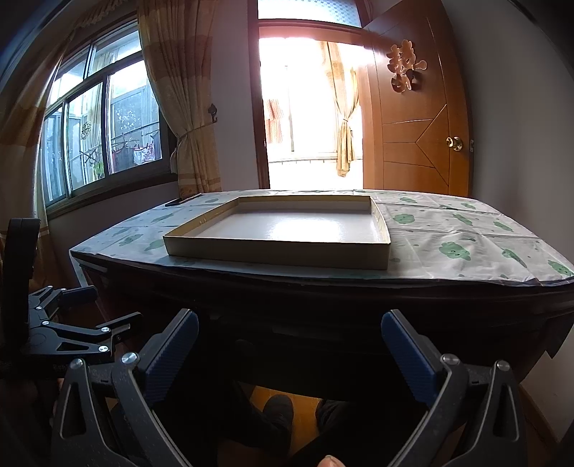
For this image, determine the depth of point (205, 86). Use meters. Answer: about 0.942 m
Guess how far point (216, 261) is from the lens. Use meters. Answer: about 0.251 m
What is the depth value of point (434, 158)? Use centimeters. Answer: about 81.3 cm
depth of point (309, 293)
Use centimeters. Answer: about 20.0 cm
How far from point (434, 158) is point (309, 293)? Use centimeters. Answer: about 100.6 cm
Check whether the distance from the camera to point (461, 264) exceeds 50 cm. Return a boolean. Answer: false
